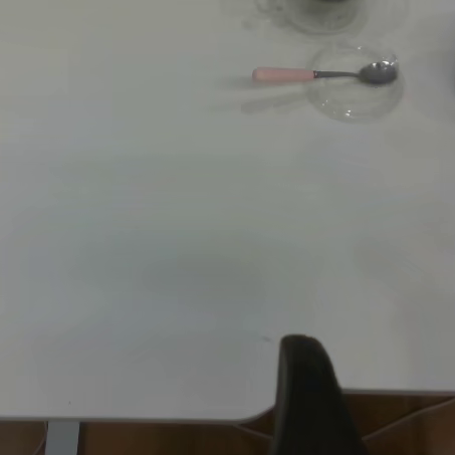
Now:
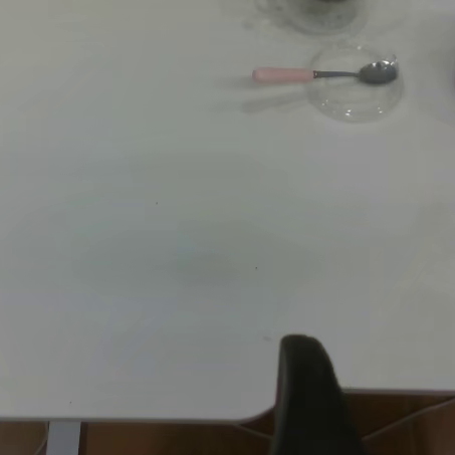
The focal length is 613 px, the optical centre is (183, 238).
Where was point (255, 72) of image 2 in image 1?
[255, 73]
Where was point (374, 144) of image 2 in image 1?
[374, 144]
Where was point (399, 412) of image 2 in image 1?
[398, 412]
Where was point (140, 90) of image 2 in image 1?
[139, 90]
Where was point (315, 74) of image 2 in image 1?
[316, 74]
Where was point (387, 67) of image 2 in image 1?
[387, 68]
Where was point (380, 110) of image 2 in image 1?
[380, 111]
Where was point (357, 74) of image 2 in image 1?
[357, 75]
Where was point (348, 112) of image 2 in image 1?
[348, 113]
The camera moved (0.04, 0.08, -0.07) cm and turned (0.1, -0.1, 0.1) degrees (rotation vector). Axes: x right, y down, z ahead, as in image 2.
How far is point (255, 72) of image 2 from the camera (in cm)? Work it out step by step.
Match in image 1: (255, 73)
Lens distortion: small
Without the rotation = (255, 73) rotated by (-0.1, 0.1, -0.1) degrees = (256, 74)
Disparity in y = 74 - 72 = 2 px, too small to triangulate
Depth ≈ 57.0 cm
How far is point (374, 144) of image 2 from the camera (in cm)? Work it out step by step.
Match in image 1: (374, 144)
Lens distortion: small
Without the rotation = (374, 144) rotated by (-0.1, 0.1, -0.1) degrees = (375, 145)
Disparity in x = 375 - 374 = 1 px, too small to triangulate
Depth ≈ 54.4 cm
